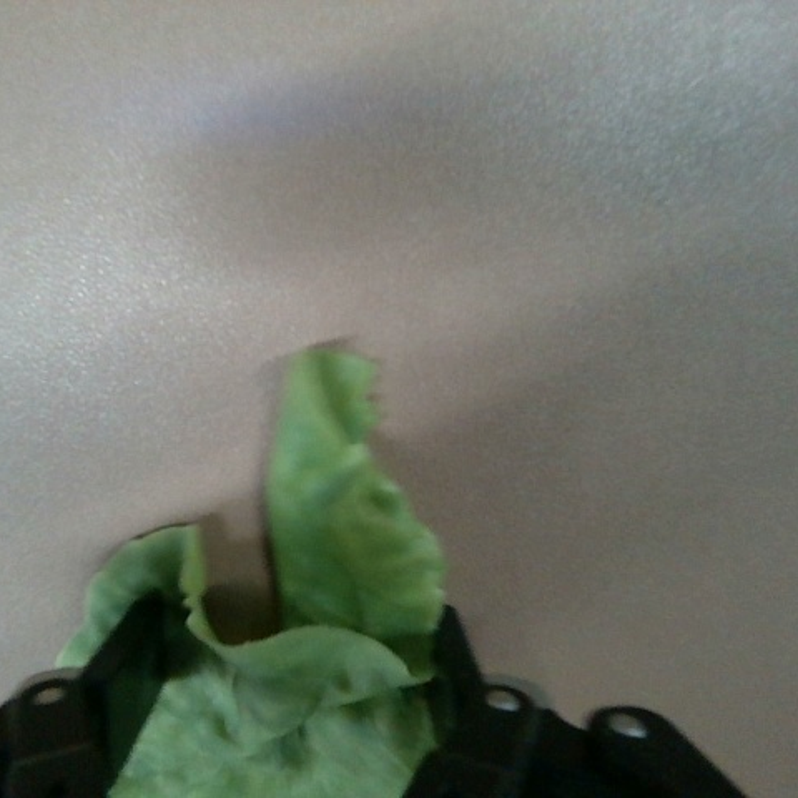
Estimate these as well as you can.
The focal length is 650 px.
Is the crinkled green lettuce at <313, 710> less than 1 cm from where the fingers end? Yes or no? No
